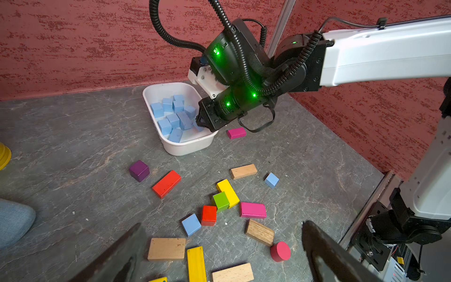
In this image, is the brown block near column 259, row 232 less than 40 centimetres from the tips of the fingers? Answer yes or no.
yes
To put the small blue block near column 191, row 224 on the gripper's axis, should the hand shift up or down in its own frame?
down
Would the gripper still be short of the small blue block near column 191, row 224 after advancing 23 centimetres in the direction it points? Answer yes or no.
no
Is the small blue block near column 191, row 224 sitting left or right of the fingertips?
left
